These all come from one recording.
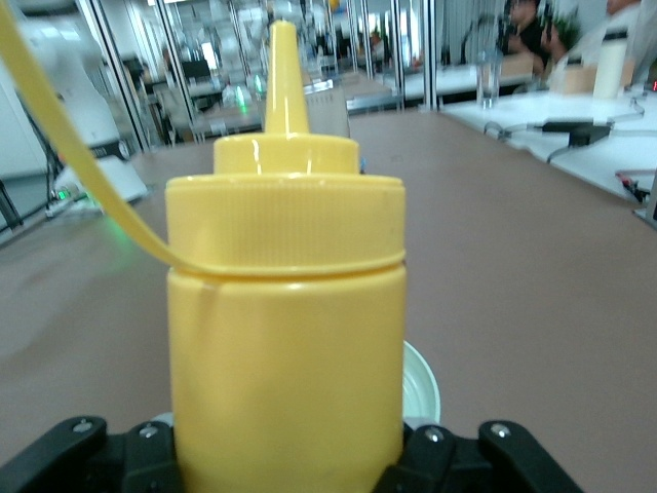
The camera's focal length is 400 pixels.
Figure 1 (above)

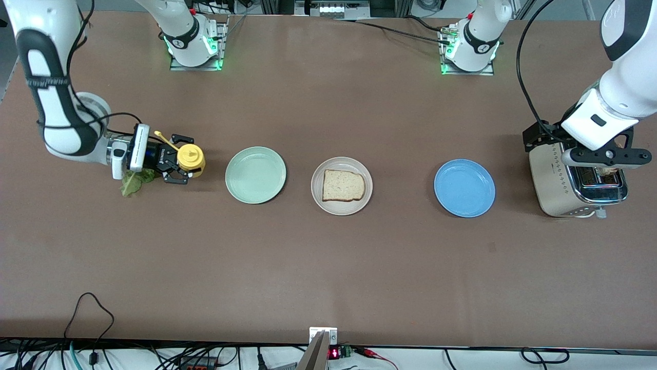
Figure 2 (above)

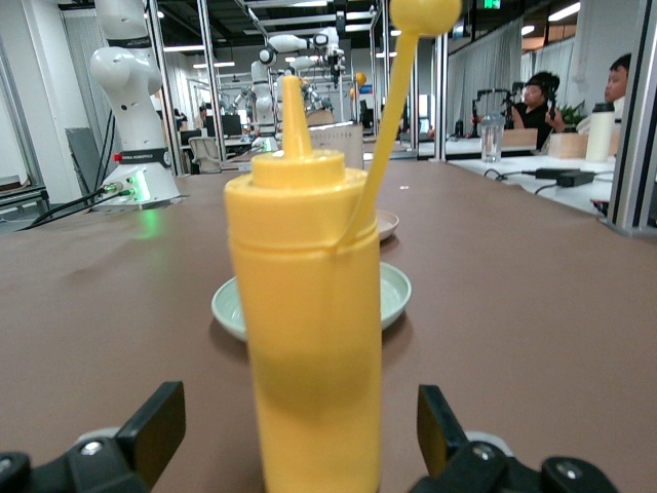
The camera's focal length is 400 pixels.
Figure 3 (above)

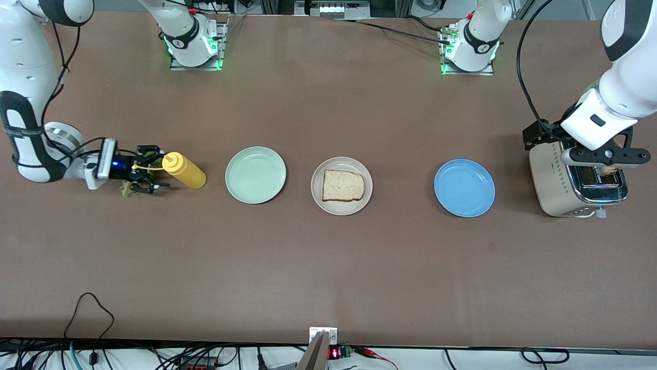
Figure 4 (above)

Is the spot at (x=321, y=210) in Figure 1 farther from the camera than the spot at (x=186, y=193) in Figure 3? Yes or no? No
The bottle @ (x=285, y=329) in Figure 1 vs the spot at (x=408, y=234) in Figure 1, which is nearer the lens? The bottle @ (x=285, y=329) in Figure 1
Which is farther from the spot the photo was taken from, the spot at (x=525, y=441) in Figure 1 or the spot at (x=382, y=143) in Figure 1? The spot at (x=382, y=143) in Figure 1
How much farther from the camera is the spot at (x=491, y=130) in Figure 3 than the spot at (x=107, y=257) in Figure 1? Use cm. 94.0 cm
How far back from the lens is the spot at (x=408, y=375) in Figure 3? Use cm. 30.1 cm
